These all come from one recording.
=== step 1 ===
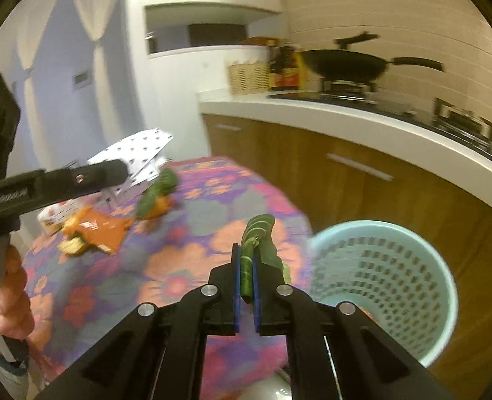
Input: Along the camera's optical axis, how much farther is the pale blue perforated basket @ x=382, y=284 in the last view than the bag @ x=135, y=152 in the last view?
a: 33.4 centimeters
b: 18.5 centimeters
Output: b: 18.5 centimeters
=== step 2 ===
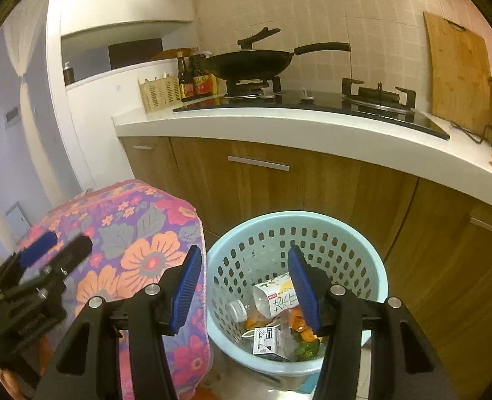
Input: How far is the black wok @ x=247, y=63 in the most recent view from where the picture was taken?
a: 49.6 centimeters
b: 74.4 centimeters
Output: a: 49.6 centimeters
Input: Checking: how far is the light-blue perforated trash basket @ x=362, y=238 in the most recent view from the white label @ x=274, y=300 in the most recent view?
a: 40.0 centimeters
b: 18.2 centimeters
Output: b: 18.2 centimeters
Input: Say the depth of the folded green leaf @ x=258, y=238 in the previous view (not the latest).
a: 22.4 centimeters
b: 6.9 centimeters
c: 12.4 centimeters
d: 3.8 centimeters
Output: c: 12.4 centimeters
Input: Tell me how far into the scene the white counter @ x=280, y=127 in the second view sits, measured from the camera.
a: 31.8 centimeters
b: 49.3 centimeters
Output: a: 31.8 centimeters
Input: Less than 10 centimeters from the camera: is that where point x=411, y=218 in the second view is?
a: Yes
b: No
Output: b: No
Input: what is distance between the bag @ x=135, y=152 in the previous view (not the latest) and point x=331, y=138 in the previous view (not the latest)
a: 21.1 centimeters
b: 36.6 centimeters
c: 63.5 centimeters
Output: b: 36.6 centimeters
